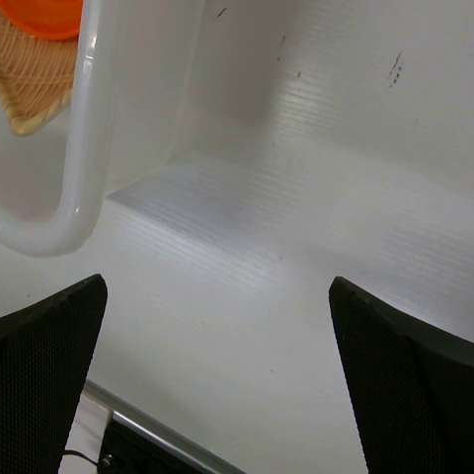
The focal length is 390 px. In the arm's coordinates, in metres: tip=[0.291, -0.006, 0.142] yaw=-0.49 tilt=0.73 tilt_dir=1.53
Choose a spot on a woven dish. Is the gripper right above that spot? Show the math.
Woven dish: pixel (29, 69)
Where the gripper would land: (293, 221)
Offset right in the picture: about -0.191 m
Offset up in the picture: about 0.107 m
Picture right, in the arm's axes = (cos(yaw), sin(yaw)) = (cos(-0.49), sin(-0.49)) = (0.882, -0.471)
Picture up, in the arm's axes = (-sin(yaw), cos(yaw)) = (0.471, 0.882)
Move = offset right * picture right + offset up * picture up = -0.191 * (0.882, -0.471) + 0.107 * (0.471, 0.882) = (-0.118, 0.184) m
Target = tip + move = (0.291, -0.006) + (-0.118, 0.184) = (0.173, 0.178) m
Distance to move = sqrt((-0.118)^2 + 0.184^2) = 0.219 m
Lined up (within 0.02 m)? 0.219 >= 0.02, so no
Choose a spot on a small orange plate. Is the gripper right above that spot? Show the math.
Small orange plate: pixel (43, 19)
Where the gripper would land: (293, 221)
Offset right in the picture: about -0.184 m
Offset up in the picture: about 0.142 m
Picture right, in the arm's axes = (cos(yaw), sin(yaw)) = (cos(-0.49), sin(-0.49)) = (0.882, -0.471)
Picture up, in the arm's axes = (-sin(yaw), cos(yaw)) = (0.471, 0.882)
Move = offset right * picture right + offset up * picture up = -0.184 * (0.882, -0.471) + 0.142 * (0.471, 0.882) = (-0.095, 0.212) m
Target = tip + move = (0.291, -0.006) + (-0.095, 0.212) = (0.196, 0.206) m
Distance to move = sqrt((-0.095)^2 + 0.212^2) = 0.232 m
Lined up (within 0.02 m)? 0.232 >= 0.02, so no
